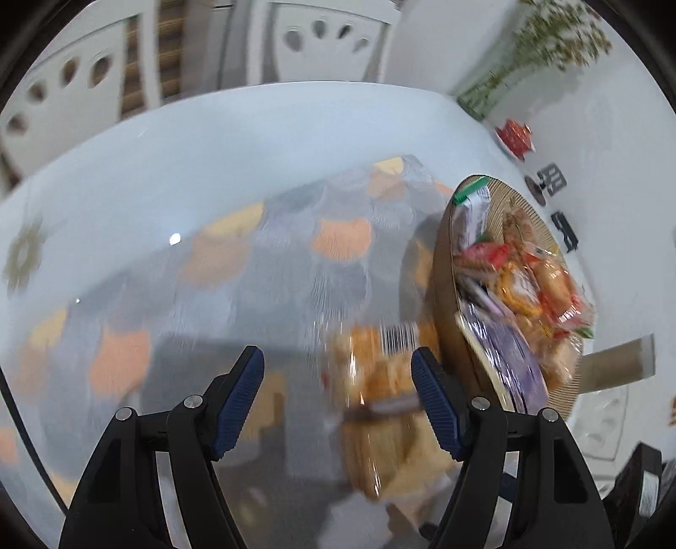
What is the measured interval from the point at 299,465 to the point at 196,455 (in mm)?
117

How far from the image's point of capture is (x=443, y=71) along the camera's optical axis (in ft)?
1.422

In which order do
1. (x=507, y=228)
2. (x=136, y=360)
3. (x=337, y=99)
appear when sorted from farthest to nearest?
1. (x=337, y=99)
2. (x=507, y=228)
3. (x=136, y=360)

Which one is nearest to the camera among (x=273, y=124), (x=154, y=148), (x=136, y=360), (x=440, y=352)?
(x=136, y=360)

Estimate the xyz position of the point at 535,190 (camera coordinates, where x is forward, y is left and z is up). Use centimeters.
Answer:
(48.6, -51.0, 23.4)

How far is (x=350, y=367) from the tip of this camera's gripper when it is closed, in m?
0.023

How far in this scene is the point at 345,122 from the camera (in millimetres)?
287

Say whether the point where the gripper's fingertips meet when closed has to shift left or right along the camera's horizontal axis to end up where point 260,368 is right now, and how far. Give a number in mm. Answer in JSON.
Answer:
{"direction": "left", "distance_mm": 32}

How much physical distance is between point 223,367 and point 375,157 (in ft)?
0.872

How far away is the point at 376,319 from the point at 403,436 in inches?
3.48

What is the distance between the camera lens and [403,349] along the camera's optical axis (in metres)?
0.156

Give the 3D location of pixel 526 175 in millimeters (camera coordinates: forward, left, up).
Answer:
(516, -518, 291)

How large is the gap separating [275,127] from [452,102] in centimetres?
53.2

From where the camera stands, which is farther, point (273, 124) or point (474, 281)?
point (273, 124)

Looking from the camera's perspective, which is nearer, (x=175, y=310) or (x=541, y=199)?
(x=175, y=310)

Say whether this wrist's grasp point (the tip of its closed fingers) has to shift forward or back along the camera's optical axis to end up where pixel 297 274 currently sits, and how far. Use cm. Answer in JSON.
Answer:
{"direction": "forward", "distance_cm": 5.5}

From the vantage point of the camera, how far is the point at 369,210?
0.771 feet

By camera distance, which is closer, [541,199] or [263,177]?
[263,177]

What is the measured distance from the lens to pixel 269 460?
0.133 m

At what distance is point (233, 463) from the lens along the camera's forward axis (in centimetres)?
12.4

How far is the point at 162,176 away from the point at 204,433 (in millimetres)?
215

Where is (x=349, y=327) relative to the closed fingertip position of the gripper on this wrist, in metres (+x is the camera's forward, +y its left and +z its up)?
(0.052, -0.011, 0.003)

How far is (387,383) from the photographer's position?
0.478ft

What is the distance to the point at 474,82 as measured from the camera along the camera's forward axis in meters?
0.451

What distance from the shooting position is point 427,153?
0.328 metres

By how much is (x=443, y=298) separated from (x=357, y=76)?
57.0cm

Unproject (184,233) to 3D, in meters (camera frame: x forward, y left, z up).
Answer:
(0.171, 0.113, 0.037)
